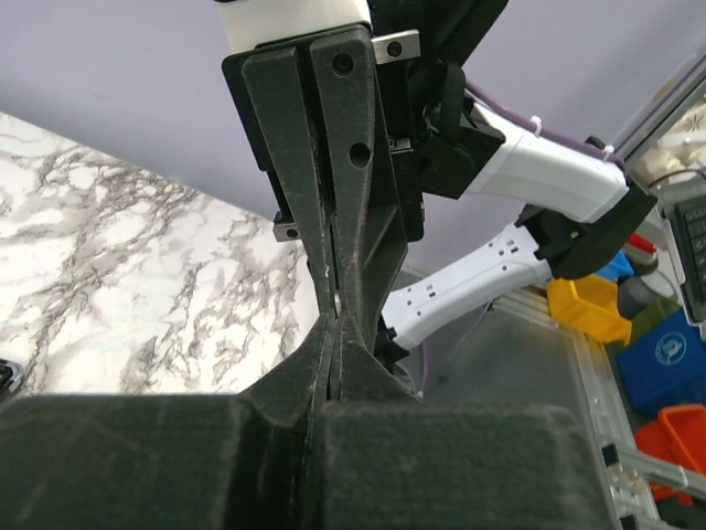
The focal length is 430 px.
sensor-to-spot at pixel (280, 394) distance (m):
0.08
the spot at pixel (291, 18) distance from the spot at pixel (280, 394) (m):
0.15
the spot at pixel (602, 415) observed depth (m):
0.79
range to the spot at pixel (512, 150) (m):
0.32
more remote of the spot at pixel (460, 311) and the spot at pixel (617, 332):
spot at pixel (617, 332)
